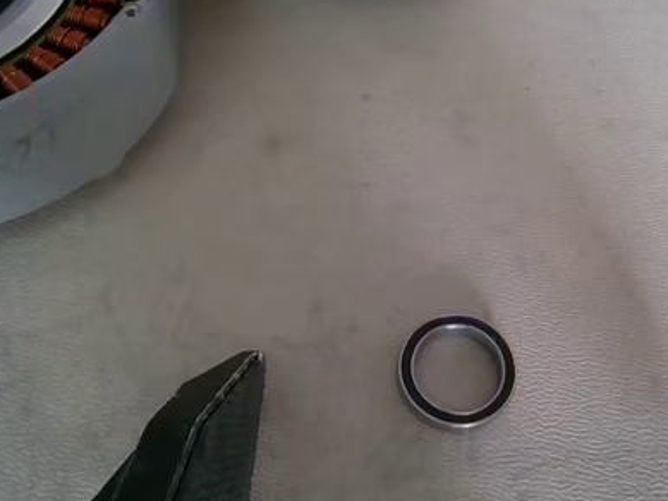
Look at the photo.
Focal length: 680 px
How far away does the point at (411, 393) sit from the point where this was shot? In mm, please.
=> The point at (411, 393) sits about 106mm away.
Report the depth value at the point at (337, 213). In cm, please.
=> About 12.3cm from the camera.
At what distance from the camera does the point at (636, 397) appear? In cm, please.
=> Looks like 10.7cm.
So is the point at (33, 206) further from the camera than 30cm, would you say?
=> no
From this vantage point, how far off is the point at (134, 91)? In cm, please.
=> It's 12.1cm away.
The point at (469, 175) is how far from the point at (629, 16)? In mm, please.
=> Close to 63mm.
